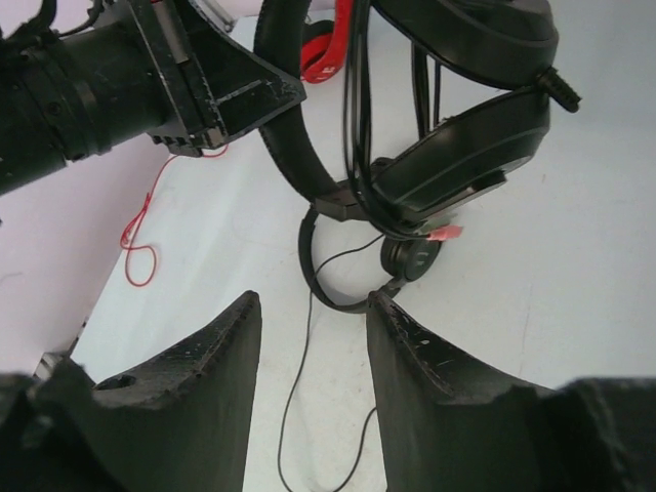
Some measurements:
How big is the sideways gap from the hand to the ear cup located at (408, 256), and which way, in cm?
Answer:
I'd say 9.2 centimeters to the right.
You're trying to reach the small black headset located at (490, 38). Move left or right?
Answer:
Going by the photo, right.
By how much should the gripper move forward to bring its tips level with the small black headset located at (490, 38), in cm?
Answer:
Something like 8.5 centimeters.
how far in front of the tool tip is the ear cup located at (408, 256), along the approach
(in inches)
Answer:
7.2 inches more.
